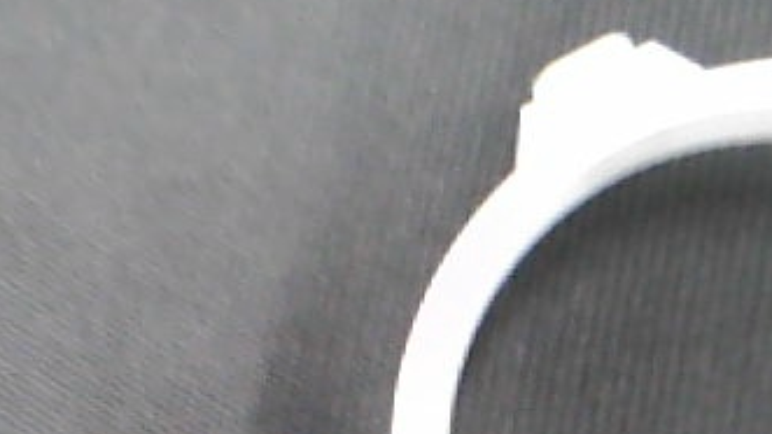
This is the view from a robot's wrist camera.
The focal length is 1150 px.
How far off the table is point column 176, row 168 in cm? 0.0
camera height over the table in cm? 19.8
